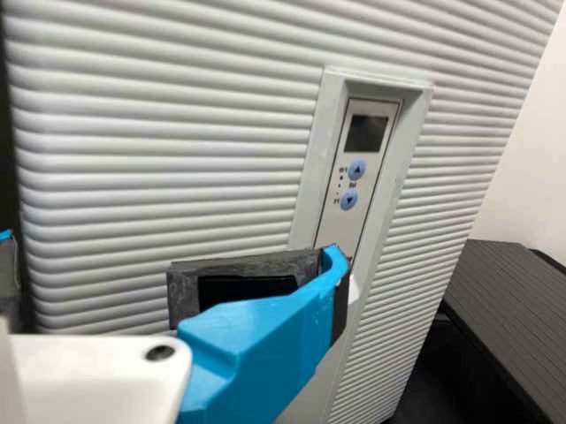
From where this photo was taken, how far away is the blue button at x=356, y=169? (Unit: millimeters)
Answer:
221 mm
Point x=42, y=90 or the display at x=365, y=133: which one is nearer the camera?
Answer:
Point x=42, y=90
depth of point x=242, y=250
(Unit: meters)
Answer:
0.203 m
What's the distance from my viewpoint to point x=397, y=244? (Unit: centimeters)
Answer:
27.3 cm
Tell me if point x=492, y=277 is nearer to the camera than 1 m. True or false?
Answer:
True
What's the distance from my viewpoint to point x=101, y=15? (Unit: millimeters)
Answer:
131 mm
